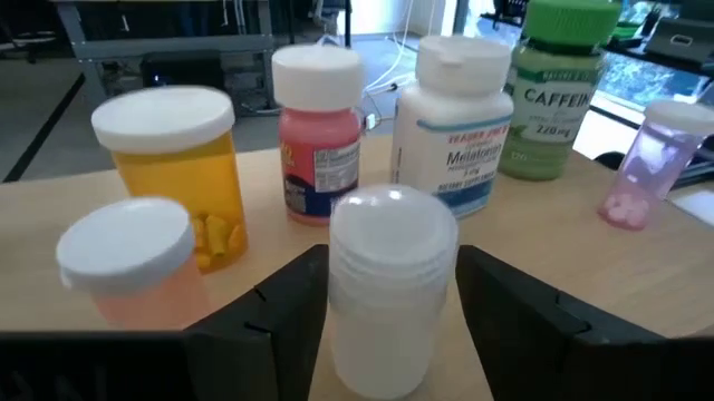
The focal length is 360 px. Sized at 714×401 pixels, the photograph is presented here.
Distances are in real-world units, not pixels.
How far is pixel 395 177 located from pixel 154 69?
6.714ft

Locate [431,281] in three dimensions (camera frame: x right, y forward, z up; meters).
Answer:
(0.020, 0.100, -0.021)

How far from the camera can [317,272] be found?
89 mm

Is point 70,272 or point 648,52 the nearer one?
point 70,272

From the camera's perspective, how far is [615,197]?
0.191m

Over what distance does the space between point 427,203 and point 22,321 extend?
0.154m

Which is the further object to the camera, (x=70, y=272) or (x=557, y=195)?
(x=557, y=195)

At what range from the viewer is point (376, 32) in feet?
11.650

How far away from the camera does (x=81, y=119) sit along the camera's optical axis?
8.104 feet

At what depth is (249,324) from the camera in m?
0.062

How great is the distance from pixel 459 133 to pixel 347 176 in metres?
0.055

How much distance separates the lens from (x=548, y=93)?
7.69 inches

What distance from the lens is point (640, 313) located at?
14.5cm

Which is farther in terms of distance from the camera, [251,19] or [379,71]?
[379,71]

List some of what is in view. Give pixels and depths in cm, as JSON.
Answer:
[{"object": "smooth light-wood shelf", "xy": [580, 212], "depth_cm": 20.1}, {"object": "cloudy white ribbed-cap bottle", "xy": [384, 277], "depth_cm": 9.8}]

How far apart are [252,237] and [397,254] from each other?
101 mm

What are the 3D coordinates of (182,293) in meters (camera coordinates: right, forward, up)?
(-0.045, 0.091, -0.022)

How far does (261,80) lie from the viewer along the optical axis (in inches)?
86.37
